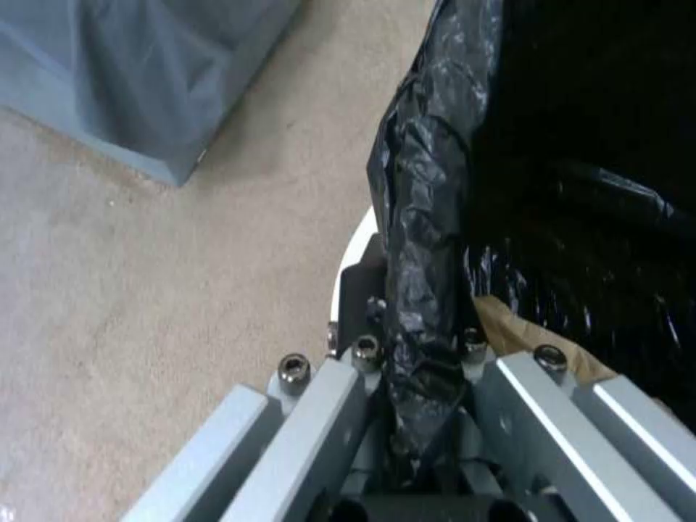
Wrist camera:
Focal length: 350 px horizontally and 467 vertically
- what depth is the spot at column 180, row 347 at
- 47.8 cm from the camera.
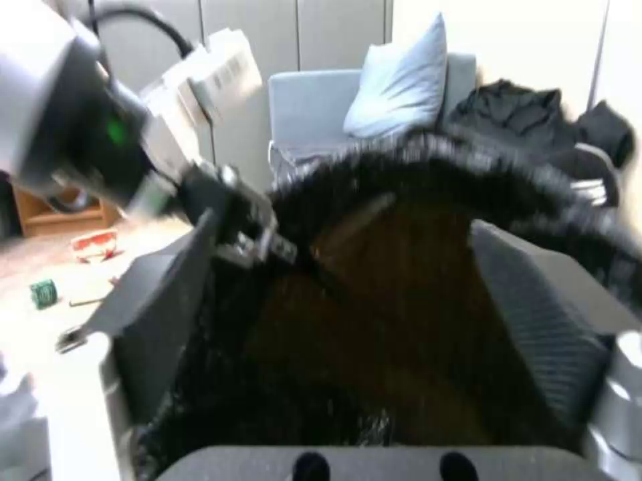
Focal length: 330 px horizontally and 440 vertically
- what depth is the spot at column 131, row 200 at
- 18.8 cm from the camera.
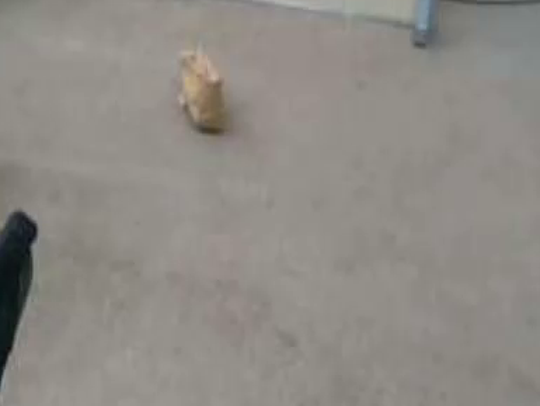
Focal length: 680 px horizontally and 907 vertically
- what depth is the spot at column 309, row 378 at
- 68.7 cm from the camera.
